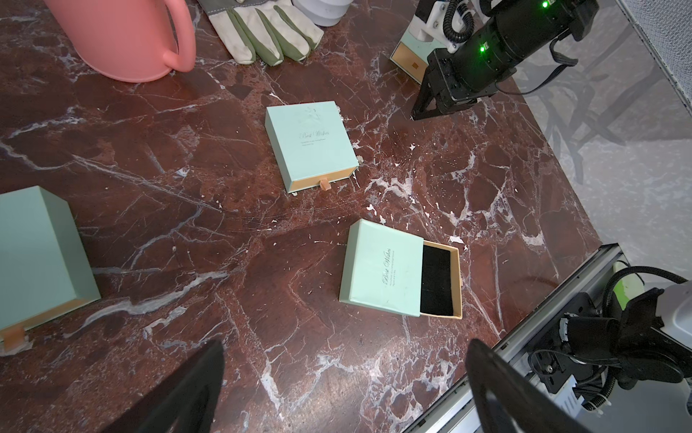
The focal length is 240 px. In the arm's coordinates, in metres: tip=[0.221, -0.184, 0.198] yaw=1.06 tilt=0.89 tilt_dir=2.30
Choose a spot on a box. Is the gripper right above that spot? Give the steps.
Box: at (402, 275)
Where the gripper would land: (278, 327)
Gap right in the picture ≈ 0.135 m
Gap up in the picture ≈ 0.052 m
Picture right, in the arm's axes = (cos(yaw), sin(yaw)) = (cos(1.06), sin(1.06)) = (0.489, 0.872)
Picture up, in the arm's axes = (-sin(yaw), cos(yaw)) = (-0.872, 0.489)
Move = gap right · picture right + gap up · picture up = 0.135 · (0.489, 0.872) + 0.052 · (-0.872, 0.489) = (0.021, 0.143) m
New position = tip + move = (0.221, -0.184) + (0.021, 0.143) = (0.242, -0.041) m
Length of the move = √(0.021² + 0.143²) = 0.145 m
Lined up (within 0.02 m)? 0.145 ≥ 0.02, so no
